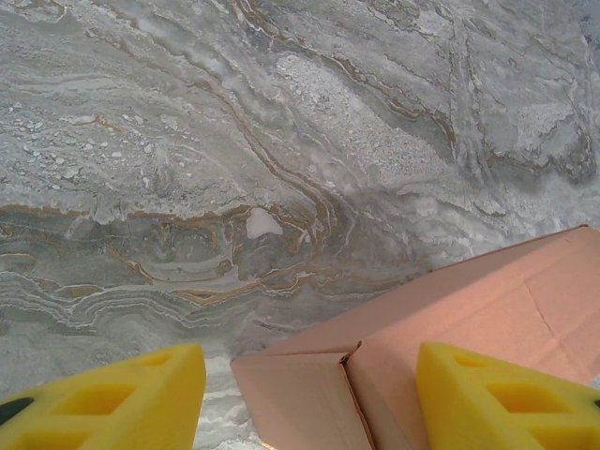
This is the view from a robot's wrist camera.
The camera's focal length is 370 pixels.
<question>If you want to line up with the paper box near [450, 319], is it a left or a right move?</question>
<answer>right</answer>
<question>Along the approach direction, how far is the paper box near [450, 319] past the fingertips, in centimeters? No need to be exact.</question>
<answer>approximately 2 cm</answer>
